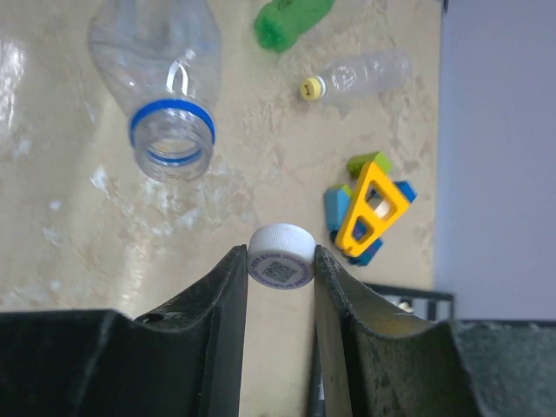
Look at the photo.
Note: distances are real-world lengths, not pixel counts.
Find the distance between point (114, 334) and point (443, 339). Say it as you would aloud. Thirty-eight millimetres
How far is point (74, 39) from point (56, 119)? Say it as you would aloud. Eighty-eight millimetres
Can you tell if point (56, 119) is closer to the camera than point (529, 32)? Yep
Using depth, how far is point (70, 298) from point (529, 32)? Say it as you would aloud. Eight hundred nine millimetres
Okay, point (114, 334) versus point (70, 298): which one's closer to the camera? Point (114, 334)
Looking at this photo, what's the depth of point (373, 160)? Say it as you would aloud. Four hundred seventy-nine millimetres
